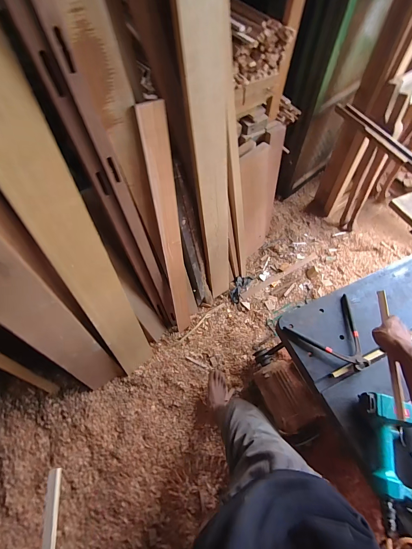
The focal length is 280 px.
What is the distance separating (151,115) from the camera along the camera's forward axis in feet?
2.259

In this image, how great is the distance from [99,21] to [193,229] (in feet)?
2.137

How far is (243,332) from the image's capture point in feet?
4.807

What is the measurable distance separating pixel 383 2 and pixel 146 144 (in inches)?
59.67

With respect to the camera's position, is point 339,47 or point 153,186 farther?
point 339,47

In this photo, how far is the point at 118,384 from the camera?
1.297 metres

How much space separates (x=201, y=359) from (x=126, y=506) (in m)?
0.643

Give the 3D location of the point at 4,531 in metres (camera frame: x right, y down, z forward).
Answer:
(-0.766, 0.979, 1.051)

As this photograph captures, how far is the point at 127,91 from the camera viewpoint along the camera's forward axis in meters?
0.641

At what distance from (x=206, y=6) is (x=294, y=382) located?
1222mm

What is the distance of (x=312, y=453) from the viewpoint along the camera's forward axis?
1054 mm

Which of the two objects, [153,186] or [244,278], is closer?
[153,186]

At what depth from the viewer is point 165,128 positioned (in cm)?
72.6

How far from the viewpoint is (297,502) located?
424 millimetres

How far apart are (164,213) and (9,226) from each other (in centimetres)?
41.9

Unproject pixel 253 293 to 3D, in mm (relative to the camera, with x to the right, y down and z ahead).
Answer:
(276, 112, 1589)

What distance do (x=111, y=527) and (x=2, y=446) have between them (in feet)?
1.829

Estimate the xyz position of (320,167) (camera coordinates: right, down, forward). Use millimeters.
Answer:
(903, -841, 2171)

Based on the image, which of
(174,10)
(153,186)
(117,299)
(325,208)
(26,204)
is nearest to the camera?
(174,10)

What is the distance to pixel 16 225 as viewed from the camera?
0.683 metres

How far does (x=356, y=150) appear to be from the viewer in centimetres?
167.3

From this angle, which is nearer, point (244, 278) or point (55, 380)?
point (55, 380)

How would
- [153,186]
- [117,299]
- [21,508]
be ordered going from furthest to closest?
[21,508] > [117,299] > [153,186]
